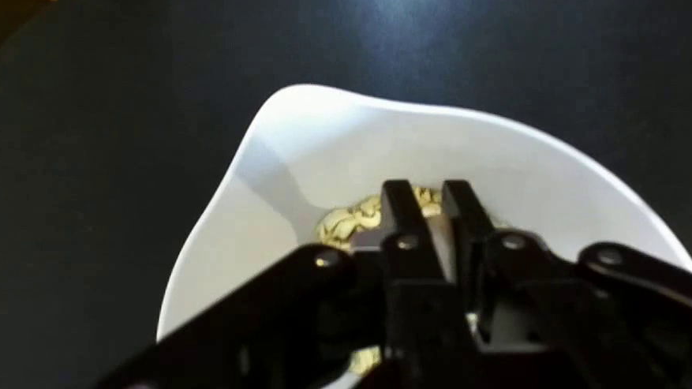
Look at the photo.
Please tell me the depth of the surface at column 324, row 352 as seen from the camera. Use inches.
About 4.9 in.
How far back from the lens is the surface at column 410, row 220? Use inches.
Maybe 5.6 in.
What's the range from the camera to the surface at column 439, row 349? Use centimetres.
Looks like 8.9 cm.
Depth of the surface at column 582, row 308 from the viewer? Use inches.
About 3.9 in.
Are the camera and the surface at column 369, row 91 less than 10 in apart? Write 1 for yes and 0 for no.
0
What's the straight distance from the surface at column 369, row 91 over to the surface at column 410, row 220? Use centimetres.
About 31.7 cm.
